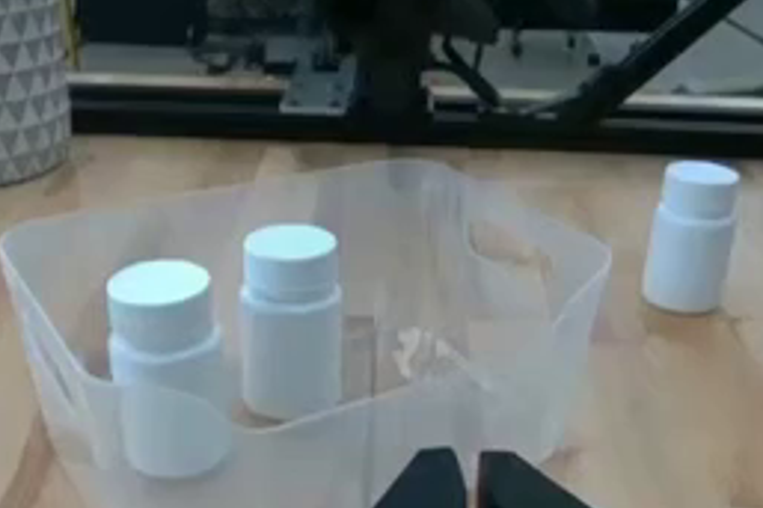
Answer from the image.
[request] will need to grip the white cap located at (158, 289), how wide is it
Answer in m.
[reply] 0.033 m.
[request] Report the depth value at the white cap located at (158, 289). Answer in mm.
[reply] 323 mm.
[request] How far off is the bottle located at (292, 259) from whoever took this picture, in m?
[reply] 0.359 m.
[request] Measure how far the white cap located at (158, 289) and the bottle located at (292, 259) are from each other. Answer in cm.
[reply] 5.6 cm.
